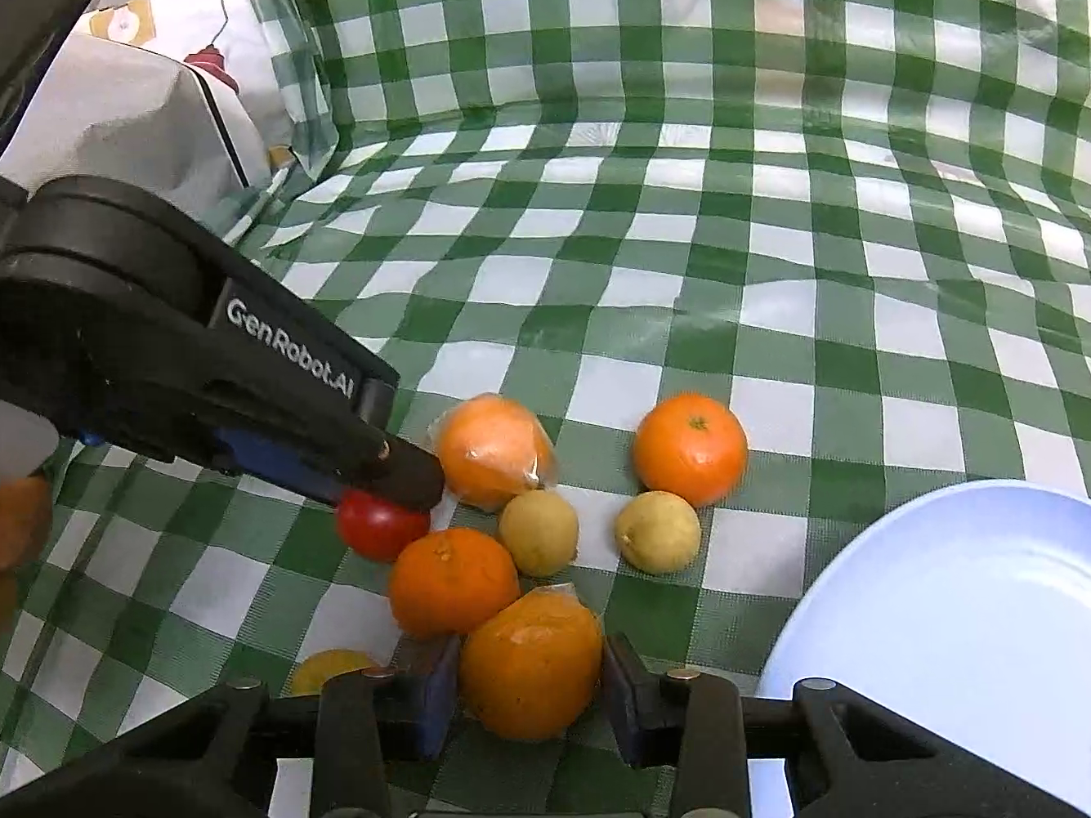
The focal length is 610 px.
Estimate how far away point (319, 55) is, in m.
0.356
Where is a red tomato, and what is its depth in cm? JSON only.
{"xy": [375, 528], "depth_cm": 18.3}
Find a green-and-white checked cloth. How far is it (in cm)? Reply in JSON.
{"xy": [879, 203], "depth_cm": 26.7}
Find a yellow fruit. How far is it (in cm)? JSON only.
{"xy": [538, 525], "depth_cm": 18.3}
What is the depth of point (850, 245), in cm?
25.7
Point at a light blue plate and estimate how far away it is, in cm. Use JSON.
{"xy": [1011, 617], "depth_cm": 14.7}
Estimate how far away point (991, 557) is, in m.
0.154
